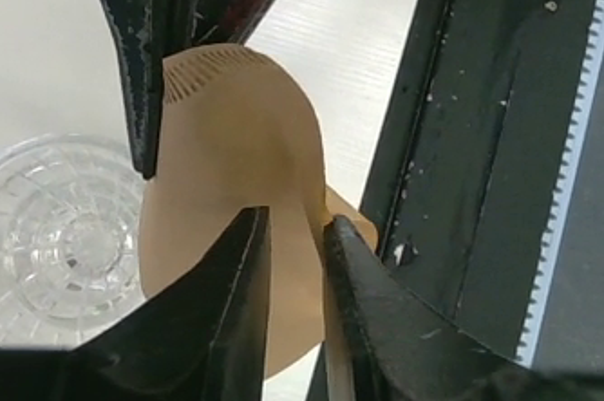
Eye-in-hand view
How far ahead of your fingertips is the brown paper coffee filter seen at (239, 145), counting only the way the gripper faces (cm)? 0.8
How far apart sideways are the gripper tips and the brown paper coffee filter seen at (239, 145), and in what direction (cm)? left: 1.1
